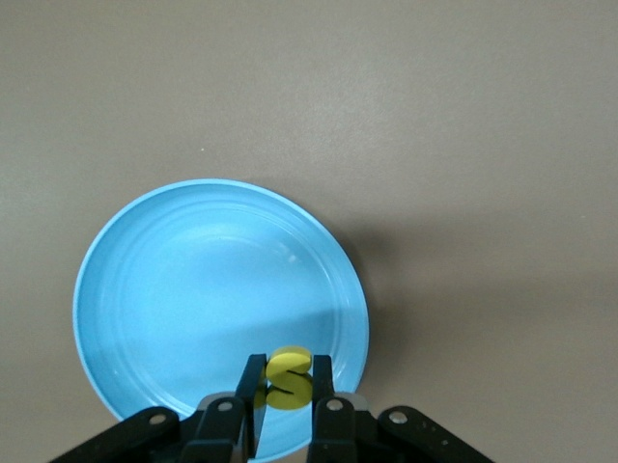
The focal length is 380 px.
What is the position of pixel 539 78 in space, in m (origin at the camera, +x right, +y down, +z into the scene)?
(0.142, -0.099, 0.232)

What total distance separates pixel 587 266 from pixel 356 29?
0.217 meters

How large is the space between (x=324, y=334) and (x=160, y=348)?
0.119 metres

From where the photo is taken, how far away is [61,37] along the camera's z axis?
251 mm

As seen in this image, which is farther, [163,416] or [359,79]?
[359,79]

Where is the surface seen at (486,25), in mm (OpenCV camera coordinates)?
(108, -131, 230)

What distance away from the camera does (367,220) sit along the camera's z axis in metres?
0.252

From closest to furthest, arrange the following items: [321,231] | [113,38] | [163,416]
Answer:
[163,416], [321,231], [113,38]

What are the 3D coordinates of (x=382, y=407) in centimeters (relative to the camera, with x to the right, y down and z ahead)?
(5.1, 12.4, 27.0)

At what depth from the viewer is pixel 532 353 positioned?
25.6 cm

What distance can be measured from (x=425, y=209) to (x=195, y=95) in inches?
6.74

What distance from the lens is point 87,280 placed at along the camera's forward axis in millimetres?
248

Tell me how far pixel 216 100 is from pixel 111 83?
0.243ft

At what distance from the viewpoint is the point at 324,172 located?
250 millimetres

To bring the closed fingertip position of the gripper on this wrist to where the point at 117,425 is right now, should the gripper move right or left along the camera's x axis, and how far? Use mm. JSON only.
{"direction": "left", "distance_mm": 45}

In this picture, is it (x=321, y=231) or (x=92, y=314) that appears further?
(x=92, y=314)

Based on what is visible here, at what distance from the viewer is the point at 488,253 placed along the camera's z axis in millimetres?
249

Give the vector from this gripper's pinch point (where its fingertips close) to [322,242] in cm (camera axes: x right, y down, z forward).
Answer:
(1.7, -5.8, 7.5)

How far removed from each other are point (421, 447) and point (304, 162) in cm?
18.9

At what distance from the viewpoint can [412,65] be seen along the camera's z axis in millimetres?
237

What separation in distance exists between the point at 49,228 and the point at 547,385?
372 mm

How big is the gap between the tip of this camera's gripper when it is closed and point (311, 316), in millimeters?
94

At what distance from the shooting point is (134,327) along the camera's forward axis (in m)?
0.267

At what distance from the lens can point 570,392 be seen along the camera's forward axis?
258 millimetres

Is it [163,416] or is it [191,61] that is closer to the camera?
[163,416]

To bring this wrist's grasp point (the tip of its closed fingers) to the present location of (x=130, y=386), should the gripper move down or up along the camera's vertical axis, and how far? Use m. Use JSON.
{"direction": "down", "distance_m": 0.046}

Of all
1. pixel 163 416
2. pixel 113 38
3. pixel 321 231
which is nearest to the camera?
pixel 163 416
